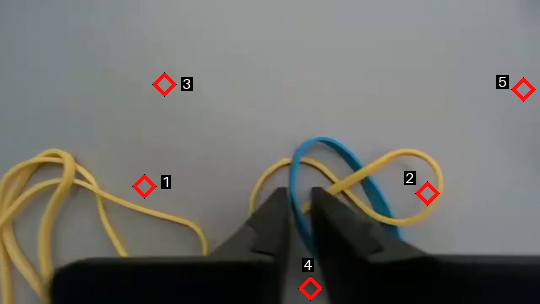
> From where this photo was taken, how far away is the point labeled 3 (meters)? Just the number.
0.12
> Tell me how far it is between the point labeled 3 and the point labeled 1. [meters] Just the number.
0.04
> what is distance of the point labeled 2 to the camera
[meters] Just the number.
0.11
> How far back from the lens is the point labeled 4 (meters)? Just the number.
0.11
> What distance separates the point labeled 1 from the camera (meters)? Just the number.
0.11
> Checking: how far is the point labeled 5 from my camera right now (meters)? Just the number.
0.12
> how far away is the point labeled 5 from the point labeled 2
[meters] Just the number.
0.07
